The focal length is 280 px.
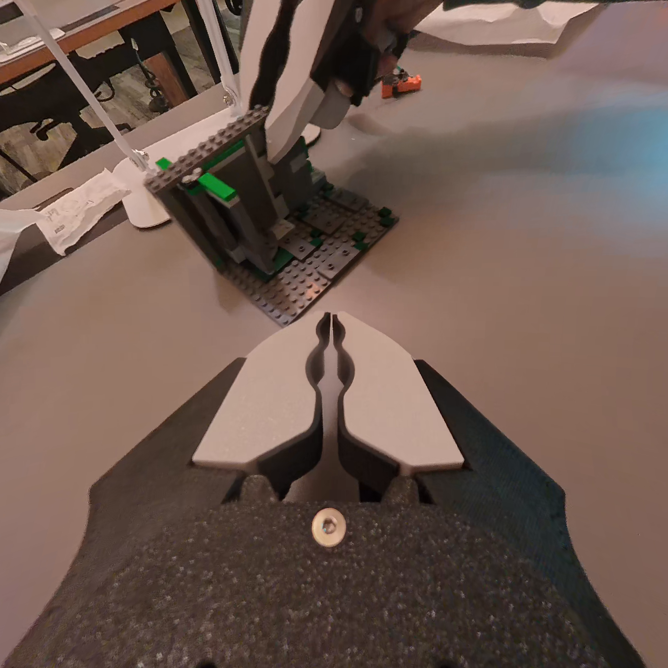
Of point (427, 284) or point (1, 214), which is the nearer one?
point (427, 284)

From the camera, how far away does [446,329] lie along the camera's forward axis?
0.175m

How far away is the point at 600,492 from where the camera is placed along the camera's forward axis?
0.411 feet

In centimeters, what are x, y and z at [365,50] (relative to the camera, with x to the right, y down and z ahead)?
(1.9, -17.0, 16.8)

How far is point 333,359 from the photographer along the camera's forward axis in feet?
0.588

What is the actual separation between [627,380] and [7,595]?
34.0 centimetres

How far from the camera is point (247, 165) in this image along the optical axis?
19.4 centimetres

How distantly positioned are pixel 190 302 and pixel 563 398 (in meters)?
0.253

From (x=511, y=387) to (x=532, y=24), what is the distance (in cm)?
40.0

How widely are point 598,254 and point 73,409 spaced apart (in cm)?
36.6

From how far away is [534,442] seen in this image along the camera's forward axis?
0.456 ft

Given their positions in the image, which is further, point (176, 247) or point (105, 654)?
point (176, 247)

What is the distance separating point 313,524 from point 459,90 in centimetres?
41.5

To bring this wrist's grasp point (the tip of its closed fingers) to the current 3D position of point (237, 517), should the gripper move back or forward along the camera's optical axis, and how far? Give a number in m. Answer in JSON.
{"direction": "back", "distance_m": 0.094}

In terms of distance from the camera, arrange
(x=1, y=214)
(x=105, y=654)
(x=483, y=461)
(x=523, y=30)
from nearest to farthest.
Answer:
(x=105, y=654)
(x=483, y=461)
(x=1, y=214)
(x=523, y=30)

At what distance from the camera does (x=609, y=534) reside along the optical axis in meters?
0.118

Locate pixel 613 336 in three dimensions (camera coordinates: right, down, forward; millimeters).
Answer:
(156, 2, 156)

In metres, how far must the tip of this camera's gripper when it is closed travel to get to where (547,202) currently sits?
0.195

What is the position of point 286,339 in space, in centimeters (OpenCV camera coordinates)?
(-1.7, 0.2, 10.4)

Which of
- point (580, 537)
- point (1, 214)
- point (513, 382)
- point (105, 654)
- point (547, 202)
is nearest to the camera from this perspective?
point (105, 654)

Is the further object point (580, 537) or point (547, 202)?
point (547, 202)

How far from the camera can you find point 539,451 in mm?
137

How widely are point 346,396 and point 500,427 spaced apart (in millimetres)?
109

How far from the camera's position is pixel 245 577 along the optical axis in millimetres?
43

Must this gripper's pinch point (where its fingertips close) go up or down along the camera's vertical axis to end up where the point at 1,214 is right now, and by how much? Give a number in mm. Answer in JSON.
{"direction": "up", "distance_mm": 97}

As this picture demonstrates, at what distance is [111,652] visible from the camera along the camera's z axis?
0.119ft

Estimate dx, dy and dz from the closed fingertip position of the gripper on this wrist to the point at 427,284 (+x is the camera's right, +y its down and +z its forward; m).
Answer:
(0.066, -0.025, 0.050)
